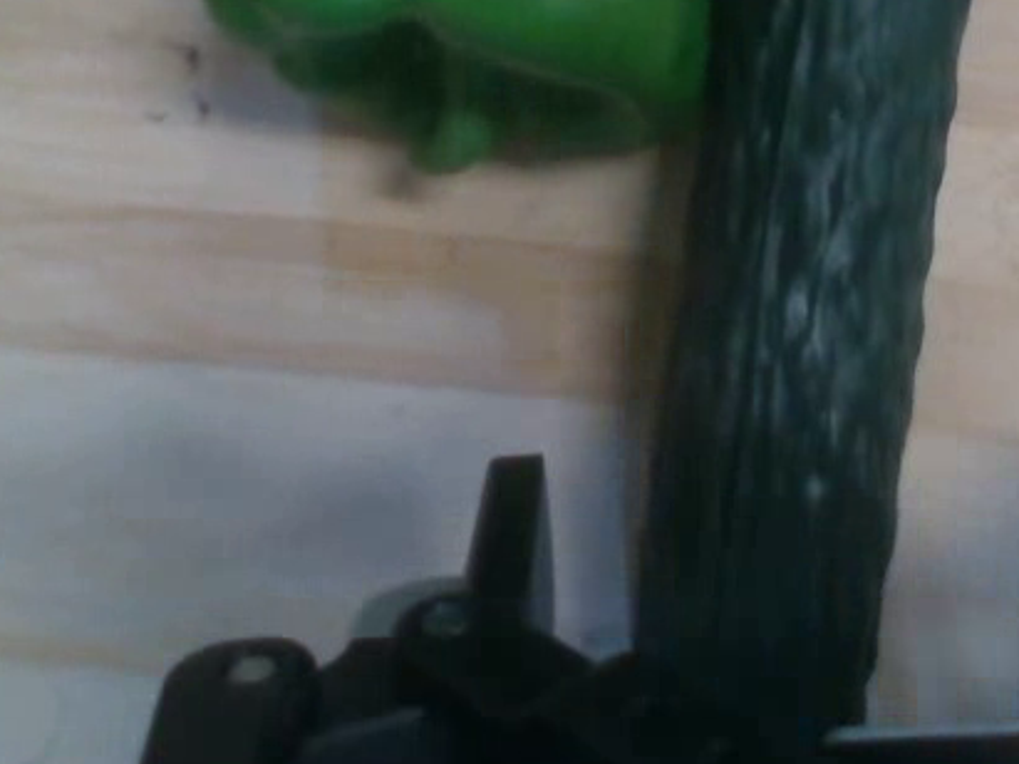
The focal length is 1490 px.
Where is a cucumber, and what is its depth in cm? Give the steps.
Pixel: (836, 217)
Opposite edges: (698, 155), (938, 192)
Size in pixels = √((938 − 698)² + (192 − 155)²) = 243 px
Physical size ≈ 3.2 cm
Distance = focal length × physical size ÷ size in pixels = 1490 × 3.2 ÷ 243 = 19.6 cm
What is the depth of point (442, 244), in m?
0.230
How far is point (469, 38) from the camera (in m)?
0.188
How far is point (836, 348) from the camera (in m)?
0.193
